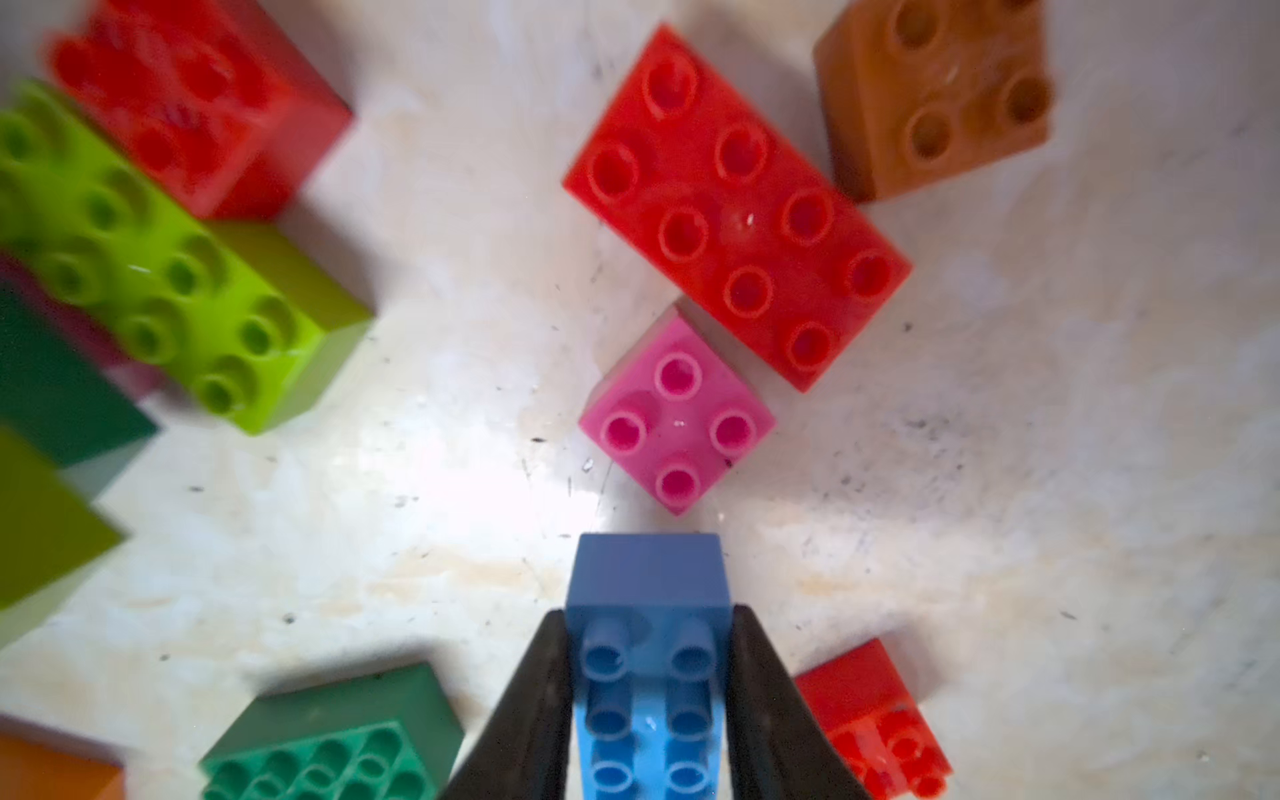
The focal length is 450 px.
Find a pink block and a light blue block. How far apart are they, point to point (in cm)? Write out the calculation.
Pink block: at (675, 421), depth ≈ 9.6 cm
Light blue block: at (648, 581), depth ≈ 8.8 cm
Difference across the image ≈ 2.9 cm
Depth difference = 9.6 - 8.8 = 0.8 cm
Total distance = √(difference across the image² + depth difference²) = √(2.9² + 0.8²) = 3.0 cm
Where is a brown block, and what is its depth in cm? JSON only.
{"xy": [935, 91], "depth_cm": 7.8}
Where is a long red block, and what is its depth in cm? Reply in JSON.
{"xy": [735, 208], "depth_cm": 8.3}
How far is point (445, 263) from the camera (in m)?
0.107
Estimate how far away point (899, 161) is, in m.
0.082
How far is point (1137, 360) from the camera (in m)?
0.112
